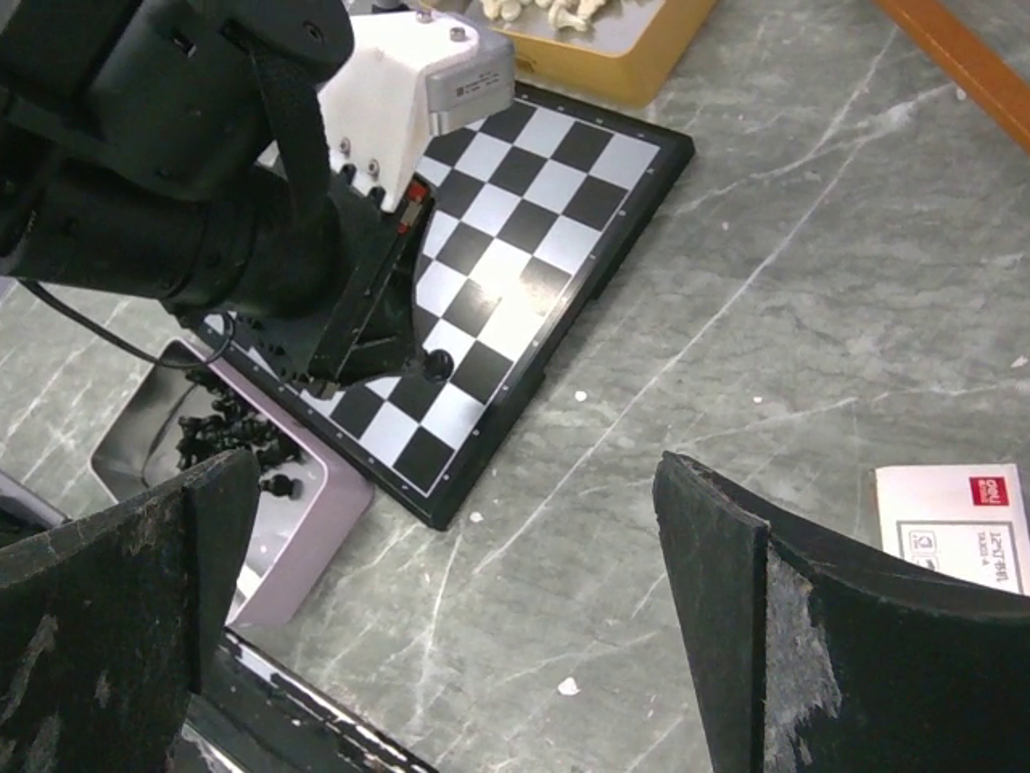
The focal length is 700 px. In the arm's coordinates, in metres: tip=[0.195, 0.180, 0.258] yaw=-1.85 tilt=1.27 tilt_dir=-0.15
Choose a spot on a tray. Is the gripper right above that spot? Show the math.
Tray: pixel (304, 524)
Where the gripper would land: (664, 581)
Gap right in the picture ≈ -0.197 m
Gap up in the picture ≈ 0.036 m
Picture right, in the arm's axes = (cos(yaw), sin(yaw)) = (cos(-1.85), sin(-1.85)) = (-0.276, -0.961)
Picture up, in the arm's axes = (-sin(yaw), cos(yaw)) = (0.961, -0.276)
Move = gap right × picture right + gap up × picture up = -0.197 × (-0.276, -0.961) + 0.036 × (0.961, -0.276) = (0.089, 0.179) m
Goal = tip + move = (0.195, 0.180) + (0.089, 0.179) = (0.284, 0.359) m
Length of the move = √(0.089² + 0.179²) = 0.200 m
Lined up (within 0.02 m)? 0.200 ≥ 0.02, so no
